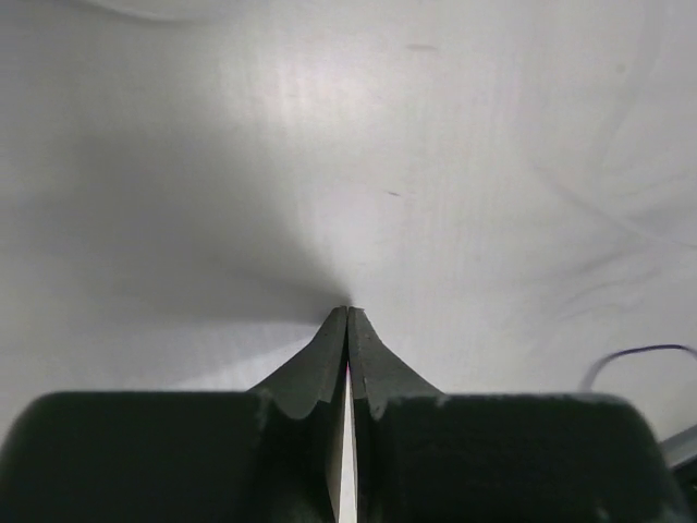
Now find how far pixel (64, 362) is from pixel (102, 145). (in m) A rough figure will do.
0.06 metres.
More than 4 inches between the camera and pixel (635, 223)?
Yes.
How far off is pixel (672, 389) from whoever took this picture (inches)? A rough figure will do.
11 inches.
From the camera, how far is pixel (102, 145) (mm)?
104 millimetres.
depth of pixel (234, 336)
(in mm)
140 millimetres.
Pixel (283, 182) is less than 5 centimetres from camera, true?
No.
